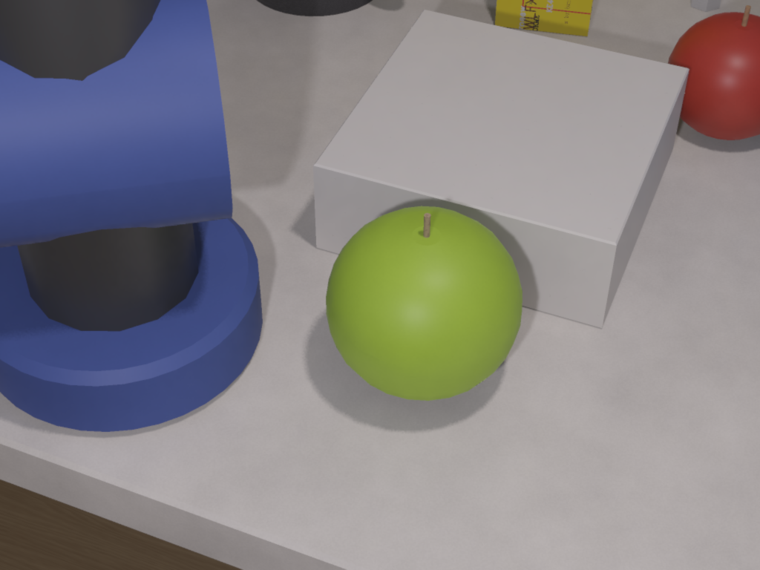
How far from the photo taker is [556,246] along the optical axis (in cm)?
53.3

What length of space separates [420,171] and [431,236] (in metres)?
0.071

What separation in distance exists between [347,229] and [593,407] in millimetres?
135

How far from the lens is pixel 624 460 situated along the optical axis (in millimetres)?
503

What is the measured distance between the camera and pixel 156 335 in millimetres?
502

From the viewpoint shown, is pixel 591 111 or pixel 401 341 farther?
pixel 591 111

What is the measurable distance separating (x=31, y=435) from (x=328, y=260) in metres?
0.153

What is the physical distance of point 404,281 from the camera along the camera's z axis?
0.479m

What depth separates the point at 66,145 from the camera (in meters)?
0.431

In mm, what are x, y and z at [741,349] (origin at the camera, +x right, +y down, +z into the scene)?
(152, 27, 546)

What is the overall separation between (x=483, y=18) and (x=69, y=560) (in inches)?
38.59

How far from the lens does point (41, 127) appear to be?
1.405 feet

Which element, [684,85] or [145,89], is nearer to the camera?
[145,89]

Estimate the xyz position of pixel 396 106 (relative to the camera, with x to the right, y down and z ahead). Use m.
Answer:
(0.008, -0.081, 0.586)

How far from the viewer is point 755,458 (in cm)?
50.4

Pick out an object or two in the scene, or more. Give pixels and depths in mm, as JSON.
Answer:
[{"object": "box", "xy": [510, 151], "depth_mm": 562}]

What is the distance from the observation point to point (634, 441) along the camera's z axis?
510 millimetres

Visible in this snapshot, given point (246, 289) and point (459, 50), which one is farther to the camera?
point (459, 50)
